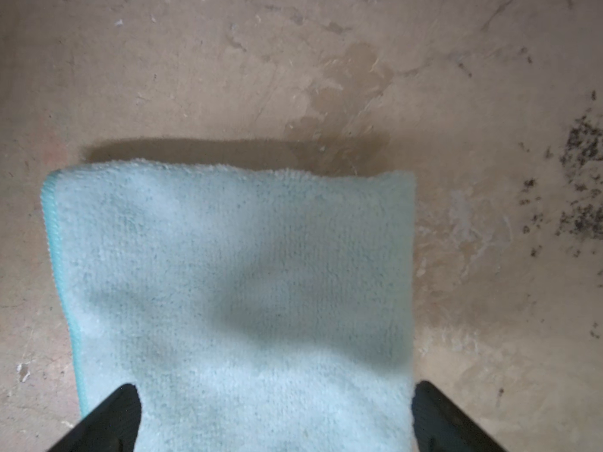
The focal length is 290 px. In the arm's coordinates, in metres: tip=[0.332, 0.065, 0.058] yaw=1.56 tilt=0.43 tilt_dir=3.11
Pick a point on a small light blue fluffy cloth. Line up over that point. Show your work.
Small light blue fluffy cloth: at (236, 280)
Where the gripper would land: (273, 357)
Offset right in the picture ≈ -0.016 m
Offset up in the picture ≈ 0.031 m
Picture right, in the arm's axes = (cos(yaw), sin(yaw)) = (cos(1.56), sin(1.56)) = (0.011, 1.000)
Picture up, in the arm's axes = (-sin(yaw), cos(yaw)) = (-1.000, 0.011)
Move = offset right * picture right + offset up * picture up = -0.016 * (0.011, 1.000) + 0.031 * (-1.000, 0.011) = (-0.031, -0.016) m
Goal = tip + move = (0.332, 0.065) + (-0.031, -0.016) = (0.301, 0.049) m
Length of the move = sqrt((-0.031)^2 + (-0.016)^2) = 0.035 m
Lined up already (within 0.02 m)? 0.035 >= 0.02, so no
